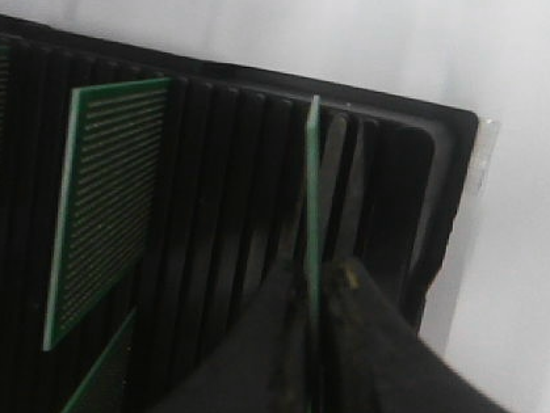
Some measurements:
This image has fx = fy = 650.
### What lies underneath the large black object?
A pale surface lies underneath the large black object.

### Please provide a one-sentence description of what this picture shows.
The picture shows thin green boards, resembling circuit boards, standing in a black slotted rack, with a blurred dark gripper in the foreground.

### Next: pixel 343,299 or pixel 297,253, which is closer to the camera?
pixel 343,299

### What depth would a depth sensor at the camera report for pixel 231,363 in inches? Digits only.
3

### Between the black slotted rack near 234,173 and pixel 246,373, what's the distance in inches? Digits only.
5

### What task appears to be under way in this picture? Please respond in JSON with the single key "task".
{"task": "inserting a thin green board into a slotted rack or removing it from one"}

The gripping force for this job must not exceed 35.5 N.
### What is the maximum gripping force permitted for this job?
The maximum permitted gripping force is 35.5 N.

